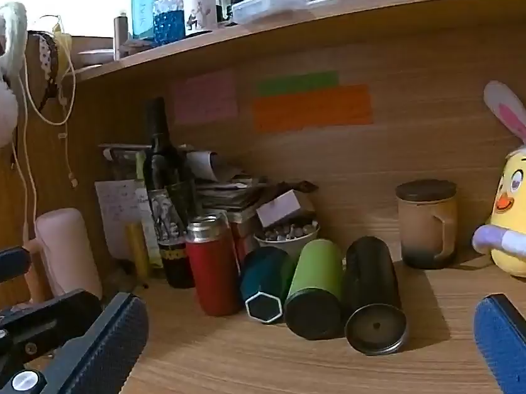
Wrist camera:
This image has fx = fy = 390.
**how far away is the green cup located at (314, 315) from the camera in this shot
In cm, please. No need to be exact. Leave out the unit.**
41

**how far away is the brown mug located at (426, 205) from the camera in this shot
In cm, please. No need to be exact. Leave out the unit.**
52

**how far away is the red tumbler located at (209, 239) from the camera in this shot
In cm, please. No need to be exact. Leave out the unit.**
47

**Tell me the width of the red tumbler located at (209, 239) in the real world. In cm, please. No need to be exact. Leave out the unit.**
6

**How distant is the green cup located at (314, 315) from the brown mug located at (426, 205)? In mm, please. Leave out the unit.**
222

